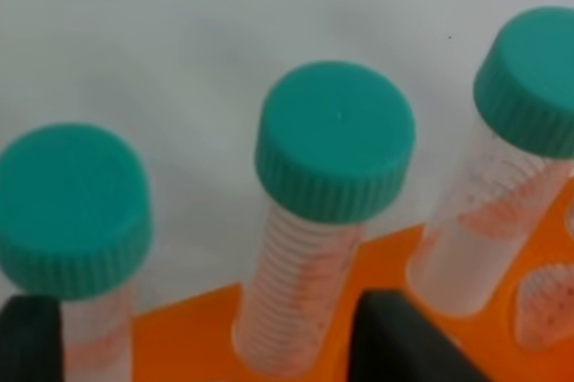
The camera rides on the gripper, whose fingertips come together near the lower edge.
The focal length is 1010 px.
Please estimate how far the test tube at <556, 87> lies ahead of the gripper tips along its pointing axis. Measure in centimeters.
2.4cm
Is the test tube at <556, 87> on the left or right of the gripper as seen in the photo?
right
